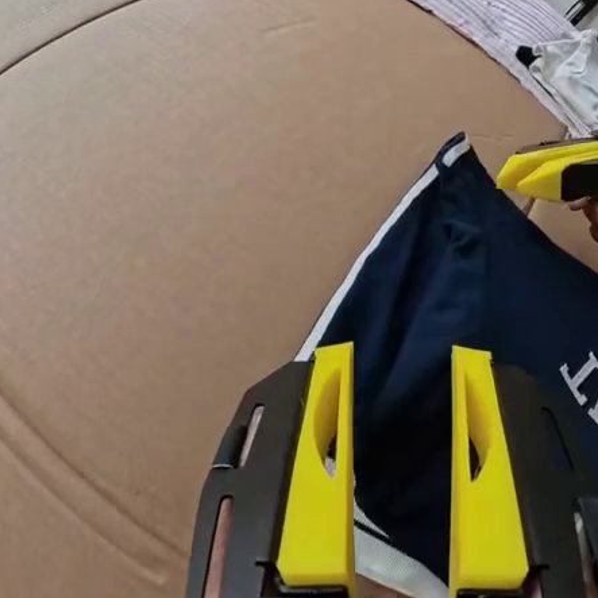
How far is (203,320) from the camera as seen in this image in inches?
10.26

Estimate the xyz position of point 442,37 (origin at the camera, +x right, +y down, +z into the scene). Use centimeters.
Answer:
(19.4, -41.7, 49.3)

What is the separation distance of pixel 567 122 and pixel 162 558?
2.724ft

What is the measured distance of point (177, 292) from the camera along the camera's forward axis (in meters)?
0.265

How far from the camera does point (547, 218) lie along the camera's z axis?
0.398 m

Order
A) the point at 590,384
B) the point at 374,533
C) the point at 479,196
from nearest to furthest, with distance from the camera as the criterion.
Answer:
the point at 374,533 → the point at 590,384 → the point at 479,196

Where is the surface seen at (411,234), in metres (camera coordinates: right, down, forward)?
(0.085, -0.052, 0.286)

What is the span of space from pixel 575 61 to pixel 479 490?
0.952 meters

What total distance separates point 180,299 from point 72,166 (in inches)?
6.14

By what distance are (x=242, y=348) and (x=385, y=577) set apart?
7.07 inches

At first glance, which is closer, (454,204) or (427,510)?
(427,510)

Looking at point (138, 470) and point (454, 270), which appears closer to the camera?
point (138, 470)

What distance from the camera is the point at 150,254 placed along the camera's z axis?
271 mm

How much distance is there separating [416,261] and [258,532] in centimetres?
24.6

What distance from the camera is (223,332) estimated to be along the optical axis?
0.854ft

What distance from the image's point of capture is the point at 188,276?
10.65 inches

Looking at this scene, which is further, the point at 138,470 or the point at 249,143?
the point at 249,143

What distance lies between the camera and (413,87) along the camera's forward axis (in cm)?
41.7

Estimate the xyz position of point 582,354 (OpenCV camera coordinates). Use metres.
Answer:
(0.240, 0.042, 0.261)

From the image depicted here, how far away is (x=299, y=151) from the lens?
1.099 feet

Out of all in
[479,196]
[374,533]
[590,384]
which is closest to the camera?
[374,533]

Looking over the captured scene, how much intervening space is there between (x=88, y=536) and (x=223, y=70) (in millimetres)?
409

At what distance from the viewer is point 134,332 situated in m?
0.249
